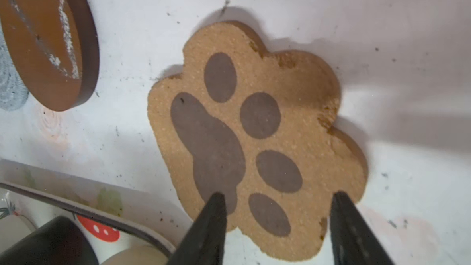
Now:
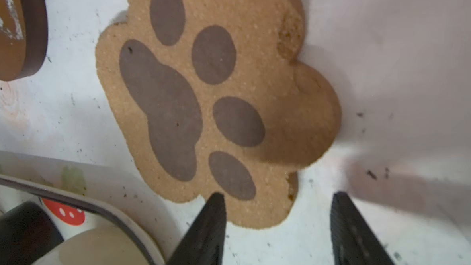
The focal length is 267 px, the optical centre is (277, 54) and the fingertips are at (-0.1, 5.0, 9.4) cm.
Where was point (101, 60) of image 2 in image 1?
[152, 105]
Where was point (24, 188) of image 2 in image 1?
[60, 205]
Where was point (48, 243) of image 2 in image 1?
[81, 258]
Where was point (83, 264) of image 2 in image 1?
out of view
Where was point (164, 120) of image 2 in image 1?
[209, 162]
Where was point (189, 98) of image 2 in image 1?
[234, 147]
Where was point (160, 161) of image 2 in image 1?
[202, 195]
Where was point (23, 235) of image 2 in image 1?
[58, 249]
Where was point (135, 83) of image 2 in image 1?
[184, 129]
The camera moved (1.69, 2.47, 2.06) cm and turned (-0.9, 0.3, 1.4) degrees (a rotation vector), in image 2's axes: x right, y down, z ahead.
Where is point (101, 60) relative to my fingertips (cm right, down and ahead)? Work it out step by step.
Match in image 1: (152, 105)
Lens distortion: small
Corrected for the turn = (152, 105) rotated by (0.9, -0.3, -1.4) degrees = (152, 104)
Shift in x = 152 − 101 = 51 px
Pixels from centre = 152 − 277 = -125 px
Depth = (focal length × move right − pixels from centre × move ahead) / shift = (267 × 1.69 − (-125) × 2.06) / 51 = (451.23 − (-257.5)) / 51 = 708.73 / 51 = 13.9 cm
Right of the camera = (x − centre x) × depth / focal length = (101 − 277) × 13.9 / 267 = -9.2 cm
Down from the camera = (y − centre y) × depth / focal length = (60 − 54) × 13.9 / 267 = 0.3 cm
From the fingertips = (right, down, depth) − fingertips = (-9.2, 0.3, 13.9) − (-0.1, 5.0, 9.4) = (-9.1, -4.7, 4.5) cm
Would closing now pinch that exact spot? no
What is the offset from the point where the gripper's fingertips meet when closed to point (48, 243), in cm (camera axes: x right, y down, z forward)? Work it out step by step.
Match in image 1: (81, 258)
Lens distortion: small
Corrected for the turn = (81, 258) rotated by (0.9, -0.3, -1.4) degrees = (86, 257)
Shift in x = 86 − 48 = 38 px
Pixels from centre = 86 − 277 = -191 px
Depth = (focal length × move right − pixels from centre × move ahead) / shift = (267 × 1.69 − (-191) × 2.06) / 38 = (451.23 − (-393.46)) / 38 = 844.69 / 38 = 22.2 cm
Right of the camera ≈ -19.1 cm
Down from the camera ≈ 14.6 cm
From the fingertips = (right, down, depth) − fingertips = (-19.1, 14.6, 22.2) − (-0.1, 5.0, 9.4) = (-19.0, 9.6, 12.8) cm
Would closing now pinch that exact spot? no
